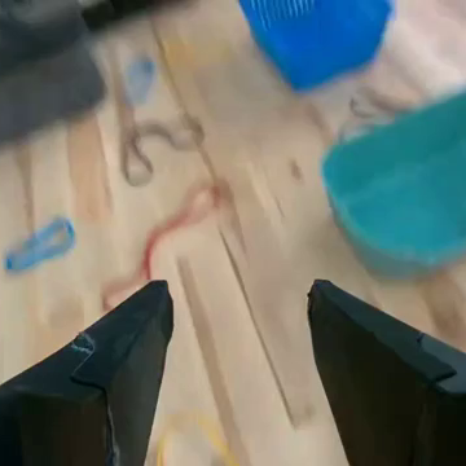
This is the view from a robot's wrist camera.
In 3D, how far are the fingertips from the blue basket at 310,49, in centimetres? Approximately 34 centimetres.
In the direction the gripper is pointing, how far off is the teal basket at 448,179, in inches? The teal basket at 448,179: 9 inches.
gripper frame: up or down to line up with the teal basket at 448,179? The gripper should go down.
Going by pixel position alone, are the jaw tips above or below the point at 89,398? In the picture, the jaw tips are above the point at 89,398.
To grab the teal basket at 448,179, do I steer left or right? Right.
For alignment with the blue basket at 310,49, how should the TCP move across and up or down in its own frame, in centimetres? It's 8 centimetres right and 8 centimetres up.
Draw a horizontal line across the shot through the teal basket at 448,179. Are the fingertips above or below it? In the shot, the fingertips are below the teal basket at 448,179.
